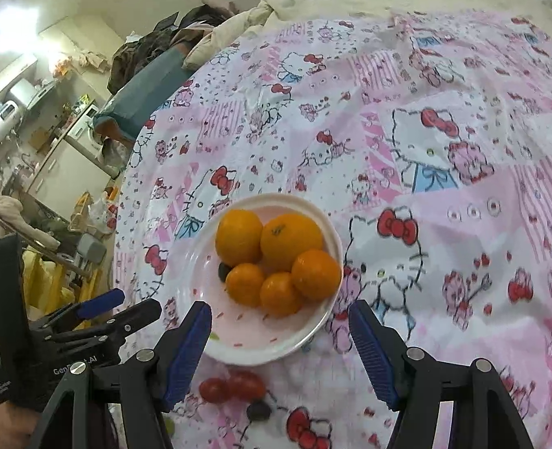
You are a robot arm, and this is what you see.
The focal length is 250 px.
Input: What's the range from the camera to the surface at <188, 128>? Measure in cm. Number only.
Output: 48.8
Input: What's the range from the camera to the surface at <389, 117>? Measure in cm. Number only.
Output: 29.0
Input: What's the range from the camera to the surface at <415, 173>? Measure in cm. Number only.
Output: 23.6
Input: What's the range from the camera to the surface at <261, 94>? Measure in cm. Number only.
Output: 43.4
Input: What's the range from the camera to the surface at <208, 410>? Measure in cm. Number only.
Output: 21.2
